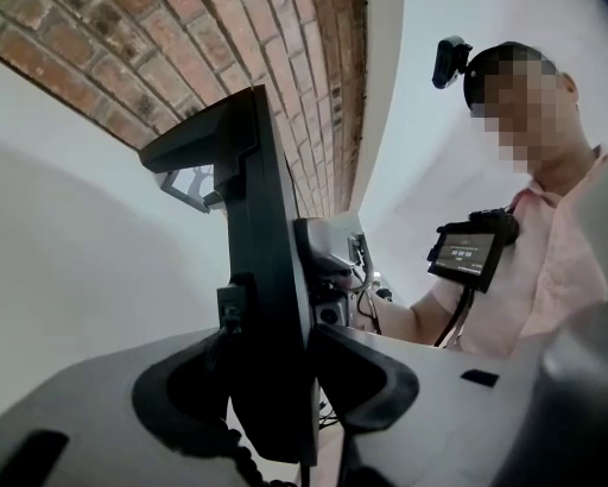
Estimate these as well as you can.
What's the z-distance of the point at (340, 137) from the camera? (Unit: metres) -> Around 0.720 m.
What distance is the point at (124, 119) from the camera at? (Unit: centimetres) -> Around 18.9 cm.
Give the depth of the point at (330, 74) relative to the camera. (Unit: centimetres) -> Around 42.0 cm.
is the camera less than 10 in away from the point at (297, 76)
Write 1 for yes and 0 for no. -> 0
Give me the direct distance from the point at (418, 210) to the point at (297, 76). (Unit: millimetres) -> Around 3475 mm.
